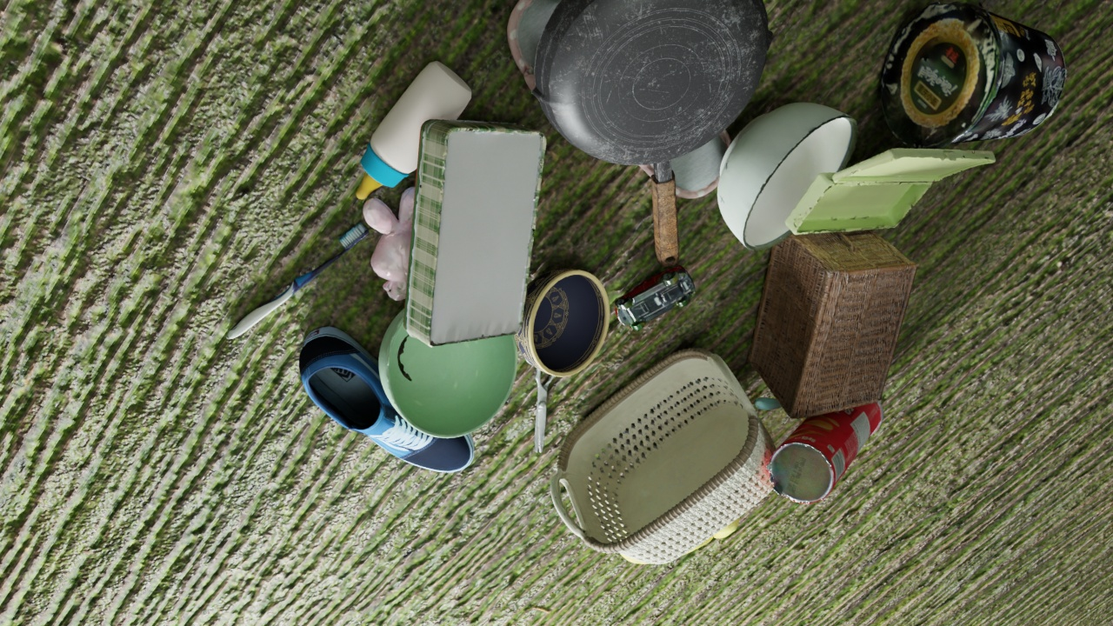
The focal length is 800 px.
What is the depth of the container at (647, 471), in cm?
91.1
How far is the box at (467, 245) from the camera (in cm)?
74.0
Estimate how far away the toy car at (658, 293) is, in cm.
87.3
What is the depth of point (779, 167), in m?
0.747
